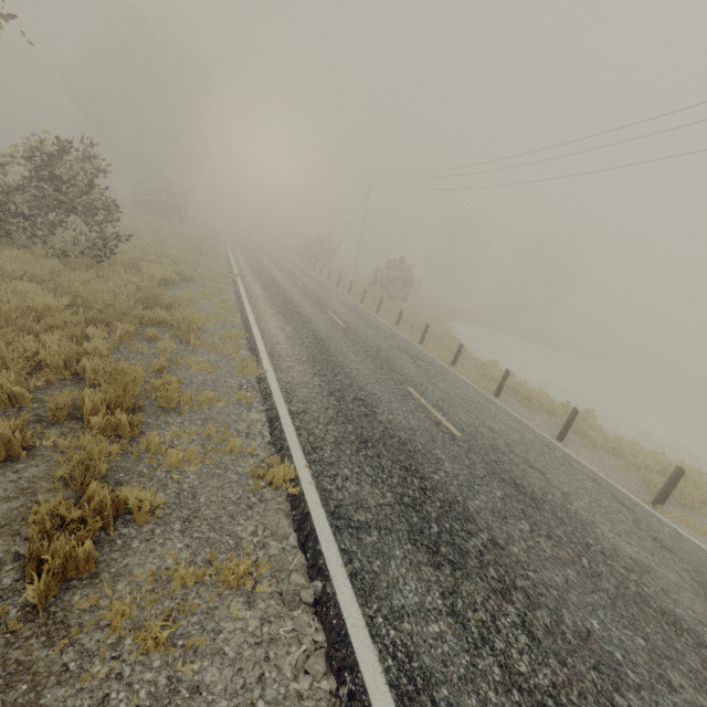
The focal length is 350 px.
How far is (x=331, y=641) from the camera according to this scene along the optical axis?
297cm

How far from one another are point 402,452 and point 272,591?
10.4 ft

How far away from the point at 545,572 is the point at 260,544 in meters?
3.40

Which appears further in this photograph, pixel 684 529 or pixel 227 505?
pixel 684 529

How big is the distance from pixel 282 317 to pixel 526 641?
34.4ft

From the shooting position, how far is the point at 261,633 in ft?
9.58

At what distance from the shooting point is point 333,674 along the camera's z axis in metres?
2.78

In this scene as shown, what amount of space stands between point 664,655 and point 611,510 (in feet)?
10.2

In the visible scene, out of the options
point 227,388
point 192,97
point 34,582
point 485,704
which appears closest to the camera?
point 34,582

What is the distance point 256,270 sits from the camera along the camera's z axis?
20.9 metres

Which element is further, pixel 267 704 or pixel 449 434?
pixel 449 434

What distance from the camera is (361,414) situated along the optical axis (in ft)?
22.5

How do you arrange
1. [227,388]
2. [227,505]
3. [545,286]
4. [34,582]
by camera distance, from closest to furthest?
[34,582] < [227,505] < [227,388] < [545,286]

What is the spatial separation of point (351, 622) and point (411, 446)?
338cm

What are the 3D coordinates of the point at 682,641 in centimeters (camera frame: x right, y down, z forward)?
(364, 318, 391)

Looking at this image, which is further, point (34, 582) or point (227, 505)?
point (227, 505)

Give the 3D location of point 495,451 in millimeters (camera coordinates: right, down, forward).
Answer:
(2869, 1976, 7145)

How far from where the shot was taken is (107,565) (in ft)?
9.98

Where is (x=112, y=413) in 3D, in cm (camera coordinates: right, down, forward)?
(-330, 82, 483)

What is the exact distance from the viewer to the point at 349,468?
5125 mm

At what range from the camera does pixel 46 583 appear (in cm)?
261

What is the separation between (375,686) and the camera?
2678 millimetres

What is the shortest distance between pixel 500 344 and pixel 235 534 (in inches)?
1185
